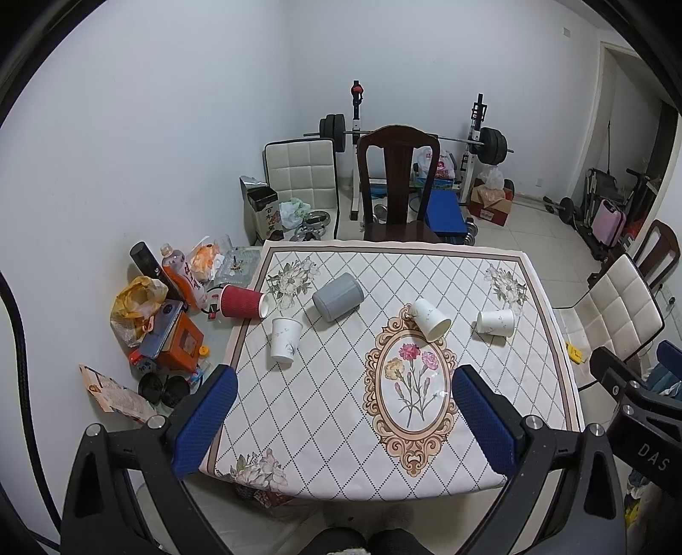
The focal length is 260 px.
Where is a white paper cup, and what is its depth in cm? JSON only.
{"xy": [284, 340], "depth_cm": 55.2}
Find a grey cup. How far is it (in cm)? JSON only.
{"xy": [338, 297], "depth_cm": 60.3}
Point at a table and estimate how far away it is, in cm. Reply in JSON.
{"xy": [533, 384], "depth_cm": 48.6}
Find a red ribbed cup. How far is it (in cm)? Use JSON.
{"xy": [241, 301], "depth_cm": 61.5}
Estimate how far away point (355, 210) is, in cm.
217.1
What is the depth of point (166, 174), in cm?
60.7
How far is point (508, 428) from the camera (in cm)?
6.9
